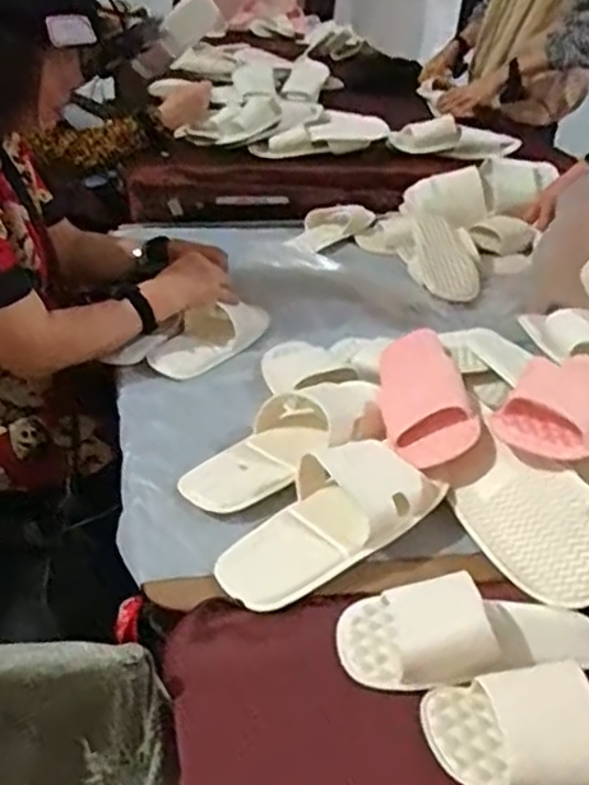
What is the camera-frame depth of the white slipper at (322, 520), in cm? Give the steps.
Opposite edges: (216, 581), (406, 462)
Physical span across the line of sight: about 22.7 cm
Span in pixels = sqrt((406 - 216)^2 + (581 - 462)^2) = 224 px
Focal length: about 770 px
Depth = focal length * physical span / span in pixels = 770 * 22.7 / 224 = 78.0 cm
